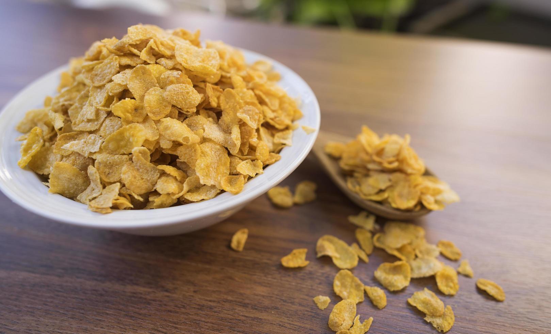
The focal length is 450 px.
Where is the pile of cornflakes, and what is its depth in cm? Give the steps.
Pixel: (157, 122)
Opposite edges: (23, 139), (296, 104)
Apparent size = √((296 - 23)² + (139 - 104)²) = 275 px
Real size ≈ 13.8 cm
Depth = focal length · real size / apparent size = 450 · 13.8 / 275 = 22.6 cm
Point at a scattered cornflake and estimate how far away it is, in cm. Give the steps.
Pixel: (337, 252)
Opposite edges: (317, 240), (357, 264)
Apparent size = √((357 - 317)² + (264 - 240)²) = 47 px
Real size ≈ 2.6 cm
Depth = focal length · real size / apparent size = 450 · 2.6 / 47 = 24.9 cm
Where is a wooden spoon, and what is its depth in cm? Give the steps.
Pixel: (351, 195)
Opposite edges: (314, 144), (411, 219)
Apparent size = √((411 - 314)² + (219 - 144)²) = 123 px
Real size ≈ 7.7 cm
Depth = focal length · real size / apparent size = 450 · 7.7 / 123 = 28.2 cm
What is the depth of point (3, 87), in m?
0.384
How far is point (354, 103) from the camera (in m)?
0.378
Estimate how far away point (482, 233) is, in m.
0.271
